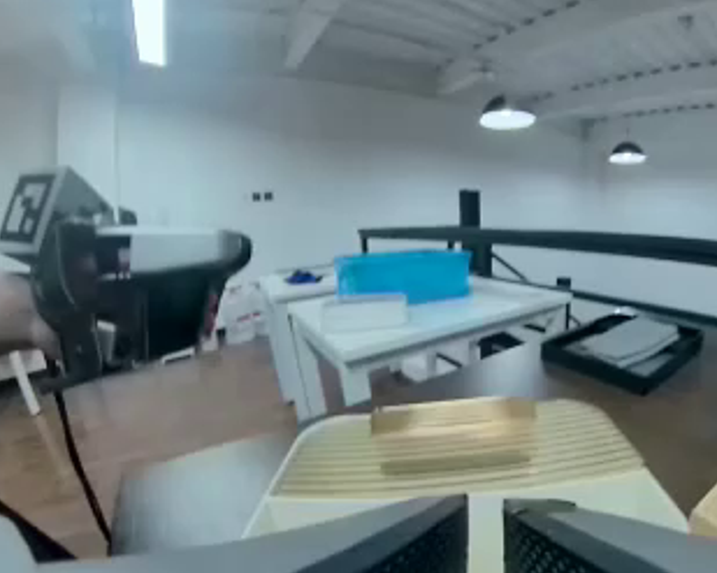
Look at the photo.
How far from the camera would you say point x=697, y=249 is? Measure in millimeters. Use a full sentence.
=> From the viewpoint of this photo, point x=697, y=249 is 656 millimeters away.
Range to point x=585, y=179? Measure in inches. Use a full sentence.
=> Point x=585, y=179 appears at a camera distance of 191.8 inches.
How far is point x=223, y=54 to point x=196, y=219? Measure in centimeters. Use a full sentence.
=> A straight line from point x=223, y=54 to point x=196, y=219 would be 184.9 centimeters long.
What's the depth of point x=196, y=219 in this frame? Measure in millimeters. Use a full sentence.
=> The z-distance from the camera to point x=196, y=219 is 4088 millimeters.
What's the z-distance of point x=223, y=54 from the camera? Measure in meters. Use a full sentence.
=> The camera sees point x=223, y=54 at a depth of 3.819 meters.
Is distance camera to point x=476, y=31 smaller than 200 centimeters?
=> no
